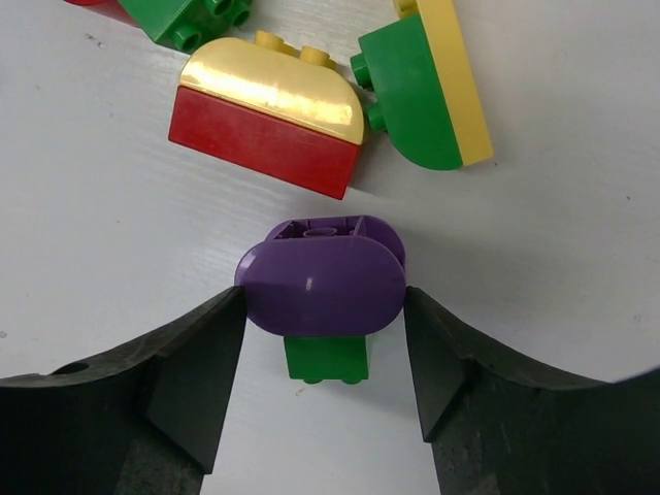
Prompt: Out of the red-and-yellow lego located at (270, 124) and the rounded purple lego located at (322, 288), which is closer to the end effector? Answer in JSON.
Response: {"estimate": "rounded purple lego"}

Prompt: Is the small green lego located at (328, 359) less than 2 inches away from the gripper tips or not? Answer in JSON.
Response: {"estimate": true}

